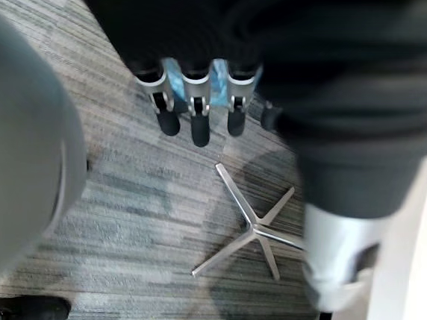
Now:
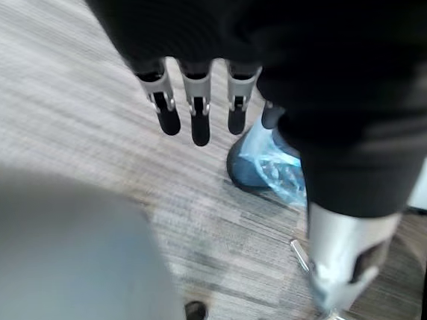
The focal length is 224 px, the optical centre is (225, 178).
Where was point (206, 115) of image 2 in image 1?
on the gripper
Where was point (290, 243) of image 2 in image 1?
[215, 167]
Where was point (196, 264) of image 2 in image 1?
[108, 187]
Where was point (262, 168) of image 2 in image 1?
hidden
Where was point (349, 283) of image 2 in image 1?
on the gripper
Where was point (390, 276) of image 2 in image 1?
hidden
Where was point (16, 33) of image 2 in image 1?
out of view
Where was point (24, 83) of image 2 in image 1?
out of view
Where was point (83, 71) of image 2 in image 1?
out of view
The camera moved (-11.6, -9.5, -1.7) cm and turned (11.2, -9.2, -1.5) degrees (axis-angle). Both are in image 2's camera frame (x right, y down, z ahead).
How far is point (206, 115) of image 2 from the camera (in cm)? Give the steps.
Same point in image 1: it moves with the camera, so can't triangulate
Depth by eye ≈ 15.5 cm
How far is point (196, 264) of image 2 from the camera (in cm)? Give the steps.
Same point in image 1: (108, 187)
Lens distortion: small
Corrected for the turn = (108, 187) rotated by (-11.2, 9.2, 1.5) degrees = (148, 227)
Shift in x = 148 - 196 = -48 px
Pixels from centre = 148 - 225 = -77 px
Depth = (focal length * move right - pixels from centre * move ahead) / shift = (224 * (-11.6) - (-77) * (-1.7)) / (-48) = (-2598.4 - 130.9) / (-48) = -2729.3 / (-48) = 56.9 cm
